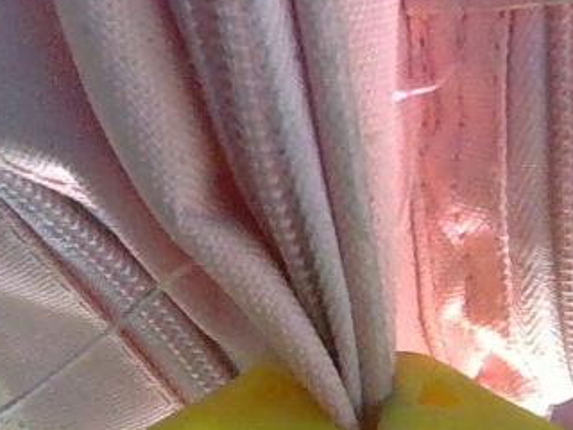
Which is further off, point <47, 106> or point <353, 409>? Tell me briefly.
Probably point <47, 106>.
depth of point <129, 103>
Tell me briefly.
It's 7.7 centimeters away.
Can you tell how far point <158, 104> is from the camera? Tell me briefly.
Point <158, 104> sits about 7.8 centimeters away.
From the camera, how far is point <371, 420>? Tell me briefly.
Close to 7.8 centimeters.
So how far away from us is point <128, 49> in this picture? Tell me briefly.
Somewhere near 7.5 centimeters.
